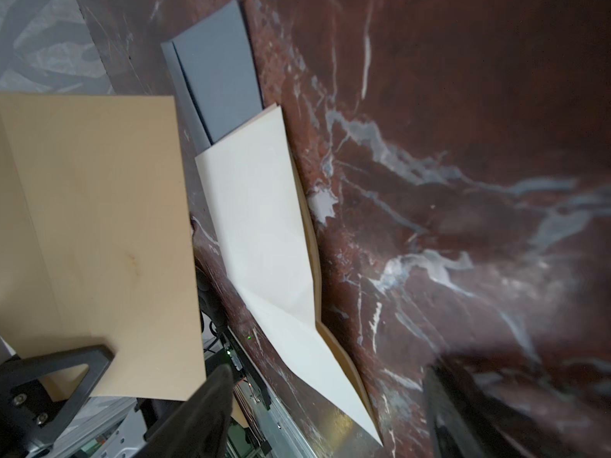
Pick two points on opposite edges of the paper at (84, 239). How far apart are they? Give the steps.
True span ≈ 17.4 cm
Opposite edges: (84, 96), (84, 346)
Span in pixels = 346 - 96 = 250 px
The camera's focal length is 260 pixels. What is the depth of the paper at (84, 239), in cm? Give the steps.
Depth = focal length * true span / span in pixels = 260 * 17.4 / 250 = 18.1 cm
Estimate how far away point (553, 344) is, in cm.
6.1
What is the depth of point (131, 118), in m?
0.157
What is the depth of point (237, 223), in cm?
18.5
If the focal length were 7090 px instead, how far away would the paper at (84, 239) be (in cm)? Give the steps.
Depth = focal length * true span / span in pixels = 7090 * 17.4 / 250 = 493.5 cm
